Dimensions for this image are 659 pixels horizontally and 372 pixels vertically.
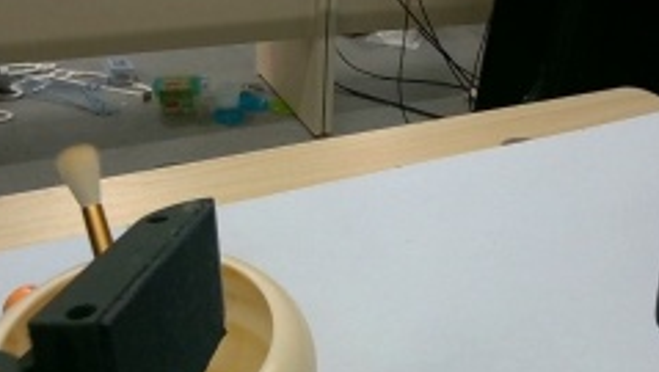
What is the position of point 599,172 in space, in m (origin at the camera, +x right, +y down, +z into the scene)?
(0.227, -0.012, 0.481)

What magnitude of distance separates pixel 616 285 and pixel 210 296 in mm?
337

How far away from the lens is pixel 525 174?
47.3cm

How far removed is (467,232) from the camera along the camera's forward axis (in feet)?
1.323

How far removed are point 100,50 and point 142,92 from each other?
0.607 m

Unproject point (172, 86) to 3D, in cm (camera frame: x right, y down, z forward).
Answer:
(-49.7, -31.8, 198.6)

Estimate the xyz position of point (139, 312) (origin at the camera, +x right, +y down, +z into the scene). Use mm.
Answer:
(-22, 15, 74)

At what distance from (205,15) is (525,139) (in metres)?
1.194

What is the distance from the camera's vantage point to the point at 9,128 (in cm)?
188.7

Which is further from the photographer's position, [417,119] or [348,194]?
[417,119]

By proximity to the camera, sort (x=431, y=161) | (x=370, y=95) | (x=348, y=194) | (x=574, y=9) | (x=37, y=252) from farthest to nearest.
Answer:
1. (x=370, y=95)
2. (x=574, y=9)
3. (x=431, y=161)
4. (x=348, y=194)
5. (x=37, y=252)

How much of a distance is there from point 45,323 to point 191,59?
237.2 centimetres

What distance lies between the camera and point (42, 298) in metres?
0.203

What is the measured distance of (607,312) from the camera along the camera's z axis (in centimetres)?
34.2

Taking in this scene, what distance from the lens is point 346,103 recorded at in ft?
6.779

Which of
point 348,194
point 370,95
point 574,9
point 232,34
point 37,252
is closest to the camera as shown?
point 37,252

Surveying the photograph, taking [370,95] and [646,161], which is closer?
[646,161]

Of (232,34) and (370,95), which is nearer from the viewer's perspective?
(232,34)

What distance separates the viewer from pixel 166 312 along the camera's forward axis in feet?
0.268

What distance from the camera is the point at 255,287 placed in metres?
0.208

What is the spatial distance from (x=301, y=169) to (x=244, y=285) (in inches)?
11.63

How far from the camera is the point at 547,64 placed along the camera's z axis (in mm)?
1457

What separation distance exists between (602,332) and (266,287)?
222 mm
